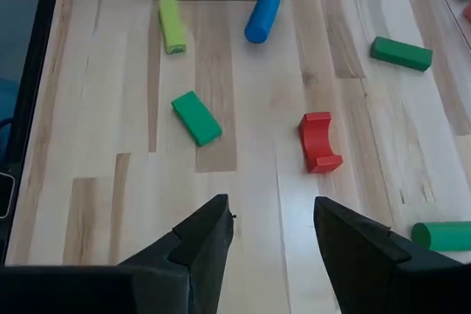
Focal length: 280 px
For someone standing behind the camera and facing the same way, is the red arch block at 324,161 to their left or right of the green cylinder at 454,235?
Answer:
left
If I poke the right side of the green bar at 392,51, as seen in the image, does it move closer to the blue cylinder at 262,17?
Answer:
yes
Which way should I push the blue cylinder at 262,17 to get it farther from the green bar: right or left, from the camera's view?
Answer:
left
Suppose the green cylinder at 454,235 was the goal and the gripper had been traveling to the right as the camera sees it. Has it overshot or stopped short?
Answer:
stopped short
